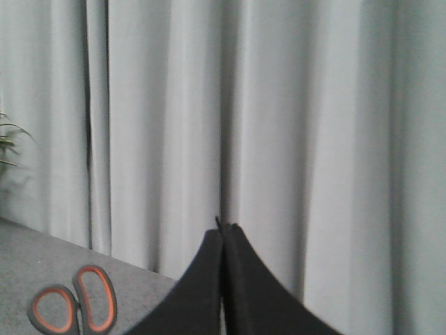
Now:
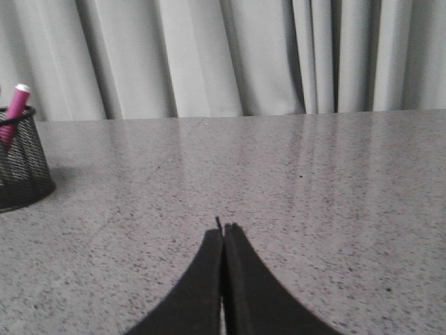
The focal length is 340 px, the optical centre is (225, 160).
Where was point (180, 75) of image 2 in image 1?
[320, 281]
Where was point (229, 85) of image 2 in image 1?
[385, 316]
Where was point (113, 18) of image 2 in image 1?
[256, 201]
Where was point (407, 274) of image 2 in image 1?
out of view
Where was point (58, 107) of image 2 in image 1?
[173, 262]
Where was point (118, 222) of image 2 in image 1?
out of view
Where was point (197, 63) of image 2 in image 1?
[346, 278]
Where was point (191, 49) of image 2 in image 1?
[342, 260]
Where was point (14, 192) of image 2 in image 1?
out of view
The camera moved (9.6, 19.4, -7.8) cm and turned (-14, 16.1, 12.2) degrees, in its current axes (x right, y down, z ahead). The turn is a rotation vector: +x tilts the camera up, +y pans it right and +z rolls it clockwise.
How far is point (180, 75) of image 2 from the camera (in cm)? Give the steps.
Same point in image 1: (320, 281)
Lens distortion: small
With the camera's turn undone = (320, 281) rotated by (14, -16.1, -12.2) degrees = (233, 180)
Shift in y = 180 - 75 = 105 px
Pixels from centre = 180 - 160 = 20 px
Depth = (focal length * move down - pixels from centre * move ahead) / shift = (340 * 19.4 - 20 * (-7.8)) / 105 = (6596 - (-156)) / 105 = 6752 / 105 = 64.3 cm
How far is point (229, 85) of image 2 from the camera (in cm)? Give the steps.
Same point in image 1: (385, 316)
Lens distortion: small
With the camera's turn undone = (385, 316) rotated by (14, -16.1, -12.2) degrees = (290, 193)
Shift in y = 193 - 85 = 108 px
Pixels from centre = 193 - 160 = 33 px
Depth = (focal length * move down - pixels from centre * move ahead) / shift = (340 * 19.4 - 33 * (-7.8)) / 108 = (6596 - (-257.4)) / 108 = 6853.4 / 108 = 63.5 cm
